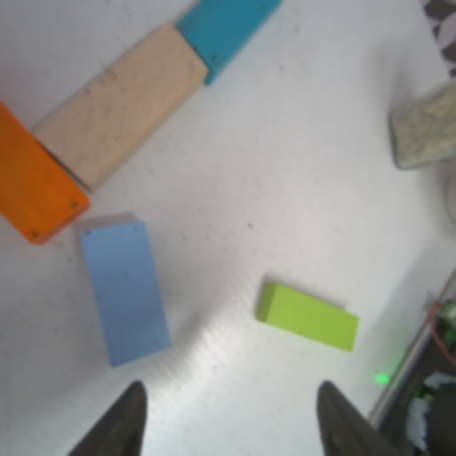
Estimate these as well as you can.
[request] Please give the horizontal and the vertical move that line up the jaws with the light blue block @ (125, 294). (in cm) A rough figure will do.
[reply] 4 cm left, then 1 cm up
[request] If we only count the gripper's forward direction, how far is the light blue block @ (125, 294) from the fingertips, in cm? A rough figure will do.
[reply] approx. 3 cm
